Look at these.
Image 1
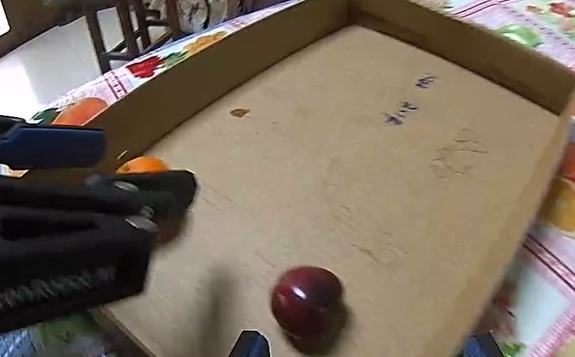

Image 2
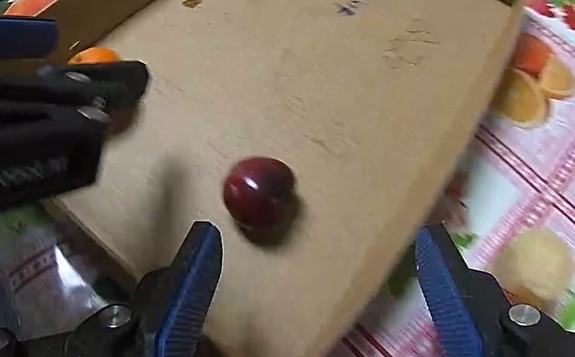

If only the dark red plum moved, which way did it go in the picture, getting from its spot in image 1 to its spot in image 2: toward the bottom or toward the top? toward the top
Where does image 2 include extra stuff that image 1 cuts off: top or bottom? bottom
